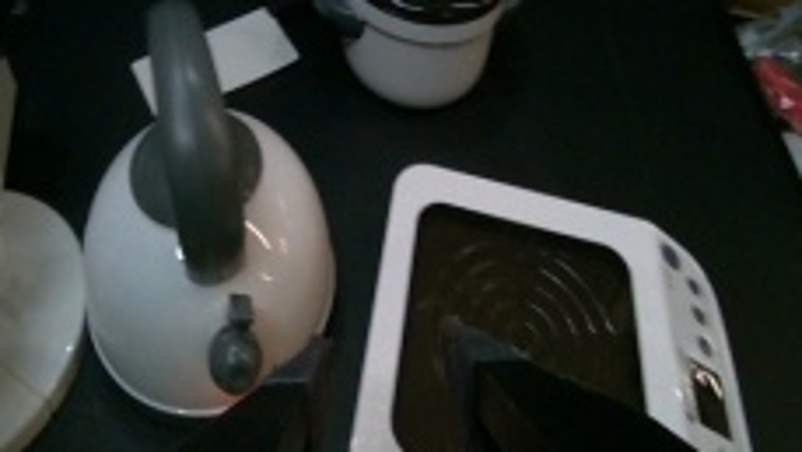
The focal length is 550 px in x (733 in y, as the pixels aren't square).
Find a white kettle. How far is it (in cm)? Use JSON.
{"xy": [187, 236], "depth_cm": 20.9}
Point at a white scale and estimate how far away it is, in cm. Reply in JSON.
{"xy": [576, 341], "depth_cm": 27.0}
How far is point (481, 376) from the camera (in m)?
0.112
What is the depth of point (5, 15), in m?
0.282
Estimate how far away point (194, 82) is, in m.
0.204
